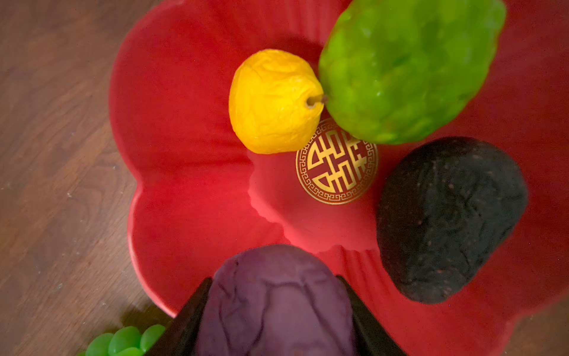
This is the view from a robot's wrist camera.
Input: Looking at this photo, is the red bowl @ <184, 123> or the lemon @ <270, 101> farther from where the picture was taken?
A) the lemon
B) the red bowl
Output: B
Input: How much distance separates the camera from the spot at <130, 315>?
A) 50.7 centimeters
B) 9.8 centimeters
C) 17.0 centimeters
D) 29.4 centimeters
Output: C
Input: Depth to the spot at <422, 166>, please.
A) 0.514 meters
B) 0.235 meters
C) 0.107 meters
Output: C
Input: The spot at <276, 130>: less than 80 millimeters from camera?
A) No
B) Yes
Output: A
